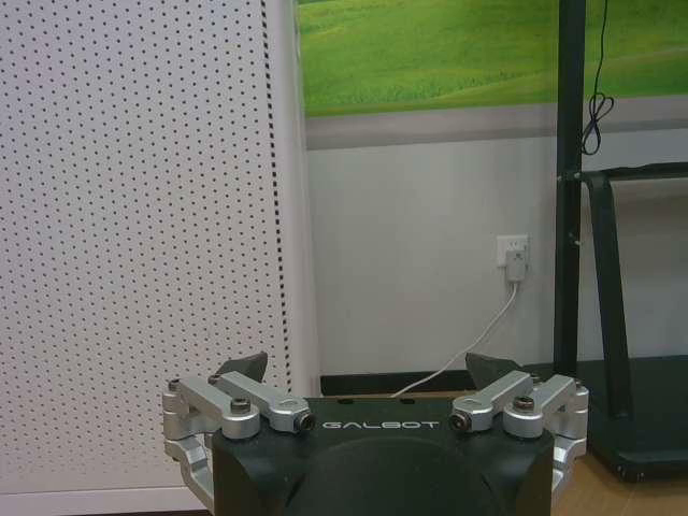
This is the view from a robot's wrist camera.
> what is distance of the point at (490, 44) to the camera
From the lens, the point at (490, 44) is about 839 millimeters away.
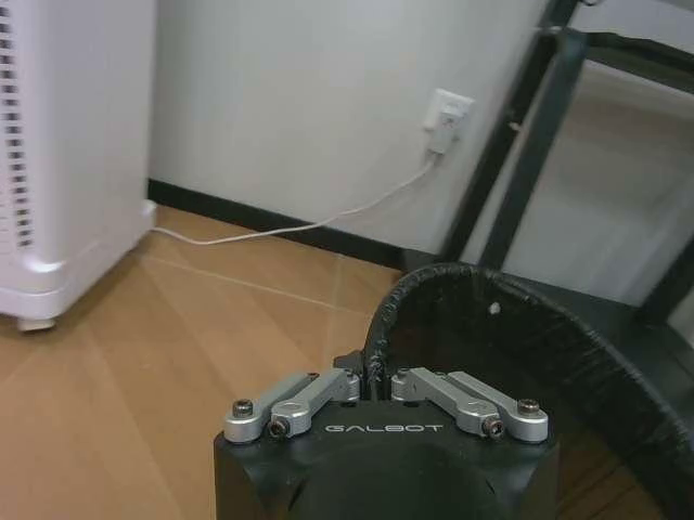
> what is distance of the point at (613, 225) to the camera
From the lens, the point at (613, 225) is about 803 millimeters away.
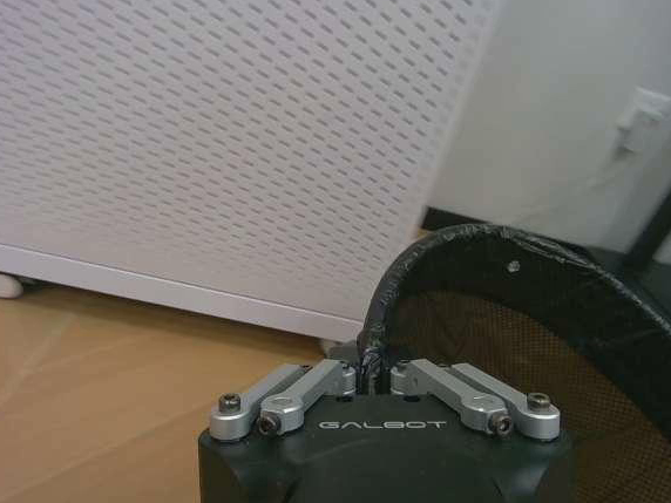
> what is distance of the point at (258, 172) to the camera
From the lens, the point at (258, 172) is about 452 millimeters away.
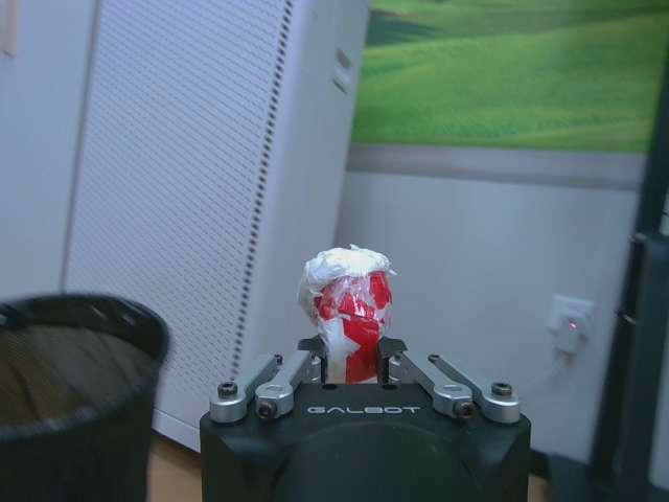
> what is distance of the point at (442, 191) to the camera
From the lens, the point at (442, 191) is about 856 millimeters away.
